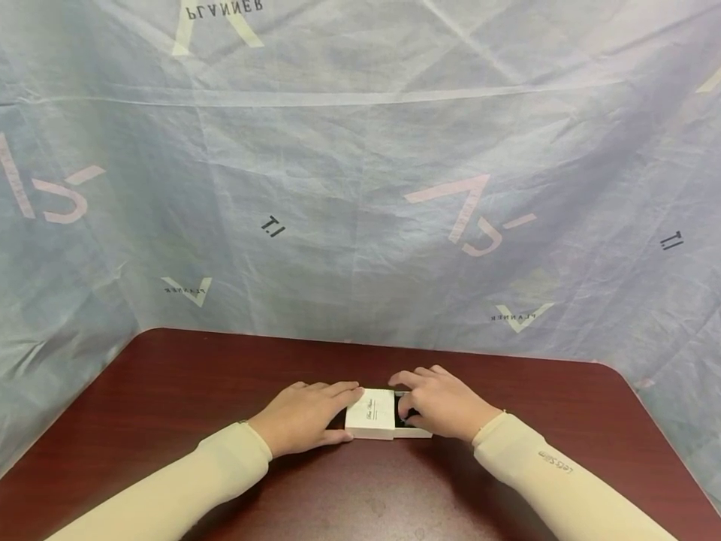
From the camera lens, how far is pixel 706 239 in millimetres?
514

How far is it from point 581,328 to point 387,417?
431 mm

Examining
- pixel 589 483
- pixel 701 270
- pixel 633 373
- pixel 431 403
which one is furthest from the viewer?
pixel 633 373

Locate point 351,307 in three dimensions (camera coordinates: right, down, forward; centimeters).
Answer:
(-1.4, 7.3, 64.4)

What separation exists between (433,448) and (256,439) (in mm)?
274

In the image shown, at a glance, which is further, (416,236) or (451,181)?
(416,236)

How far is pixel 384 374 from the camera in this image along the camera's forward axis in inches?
26.11

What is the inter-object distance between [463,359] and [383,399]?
24.1 centimetres

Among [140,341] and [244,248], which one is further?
[140,341]

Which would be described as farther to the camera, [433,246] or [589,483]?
[433,246]

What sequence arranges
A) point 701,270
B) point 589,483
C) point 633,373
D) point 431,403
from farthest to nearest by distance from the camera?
point 633,373, point 701,270, point 431,403, point 589,483

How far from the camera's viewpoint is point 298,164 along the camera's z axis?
0.467m

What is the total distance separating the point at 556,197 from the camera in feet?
1.575

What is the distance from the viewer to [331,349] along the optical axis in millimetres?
746

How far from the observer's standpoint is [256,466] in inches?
16.96

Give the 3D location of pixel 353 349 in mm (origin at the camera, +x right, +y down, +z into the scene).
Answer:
(-13, 184, 750)

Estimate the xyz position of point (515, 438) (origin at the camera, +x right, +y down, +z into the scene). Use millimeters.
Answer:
(189, 227, 421)

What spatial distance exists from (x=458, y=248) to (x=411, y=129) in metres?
0.203

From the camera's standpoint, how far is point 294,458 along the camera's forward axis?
549mm

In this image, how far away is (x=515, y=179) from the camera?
45.2 cm

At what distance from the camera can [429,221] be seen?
50.4cm

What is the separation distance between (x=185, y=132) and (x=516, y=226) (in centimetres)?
46.1

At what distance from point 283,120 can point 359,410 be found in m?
0.481
